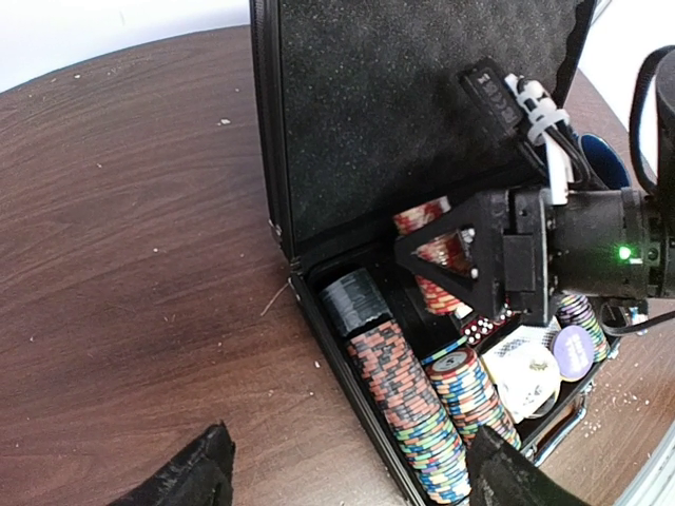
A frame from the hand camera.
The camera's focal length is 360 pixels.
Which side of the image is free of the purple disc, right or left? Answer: left
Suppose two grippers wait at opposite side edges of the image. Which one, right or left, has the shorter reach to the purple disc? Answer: right
